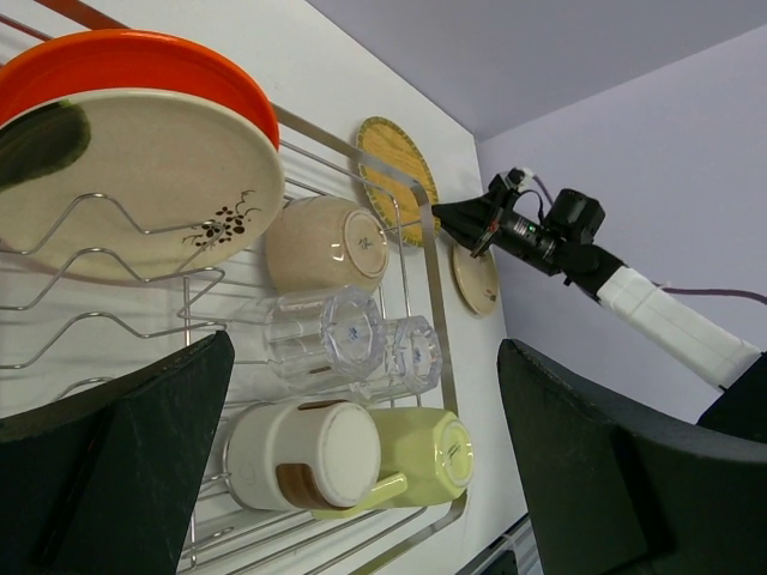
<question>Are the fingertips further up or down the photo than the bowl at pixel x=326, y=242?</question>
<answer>The fingertips are further down in the photo.</answer>
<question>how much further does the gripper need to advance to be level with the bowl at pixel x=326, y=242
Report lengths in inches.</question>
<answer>7 in or so.</answer>
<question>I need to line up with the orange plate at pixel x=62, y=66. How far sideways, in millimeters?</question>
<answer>Something like 133 mm left.</answer>
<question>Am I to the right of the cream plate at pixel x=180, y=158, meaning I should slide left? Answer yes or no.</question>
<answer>yes</answer>
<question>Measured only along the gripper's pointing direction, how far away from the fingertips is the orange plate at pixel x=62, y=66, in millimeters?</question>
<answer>The orange plate at pixel x=62, y=66: 119 mm.</answer>
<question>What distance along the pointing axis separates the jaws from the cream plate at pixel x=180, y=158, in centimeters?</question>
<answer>13 cm in the pointing direction.</answer>
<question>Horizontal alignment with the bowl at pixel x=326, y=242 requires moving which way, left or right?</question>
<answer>Pretty sure it's left.</answer>
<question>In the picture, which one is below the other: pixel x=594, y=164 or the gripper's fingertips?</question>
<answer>In the picture, the gripper's fingertips are below pixel x=594, y=164.</answer>
